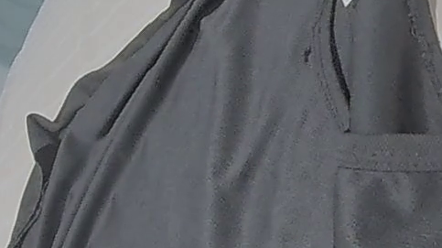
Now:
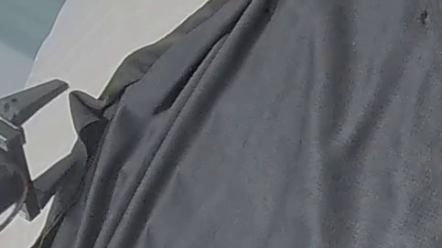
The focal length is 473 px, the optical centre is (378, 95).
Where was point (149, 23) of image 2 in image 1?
[101, 44]
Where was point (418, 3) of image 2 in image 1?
[304, 40]
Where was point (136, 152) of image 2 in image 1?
[81, 175]
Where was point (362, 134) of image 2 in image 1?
[248, 168]
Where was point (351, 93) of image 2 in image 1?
[244, 128]
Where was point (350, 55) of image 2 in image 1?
[246, 90]
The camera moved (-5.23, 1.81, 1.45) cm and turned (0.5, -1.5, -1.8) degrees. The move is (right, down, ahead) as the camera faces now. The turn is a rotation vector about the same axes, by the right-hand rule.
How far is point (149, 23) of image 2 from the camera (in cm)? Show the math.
Match in image 1: (101, 44)
Lens distortion: too large to triangulate
Estimated depth ~ 50.7 cm
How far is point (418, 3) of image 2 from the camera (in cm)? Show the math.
Match in image 1: (304, 40)
Lens distortion: small
With the camera's turn undone = (304, 40) rotated by (-0.5, 1.5, 1.8) degrees = (318, 42)
Parallax in x = 318 - 418 = -100 px
Pixels from centre = 318 - 378 = -60 px
Depth = (focal length * move right - pixels from centre * move ahead) / parallax = (473 * (-5.23) - (-60) * 1.45) / (-100) = (-2473.79 - (-87)) / (-100) = -2386.79 / (-100) = 23.9 cm
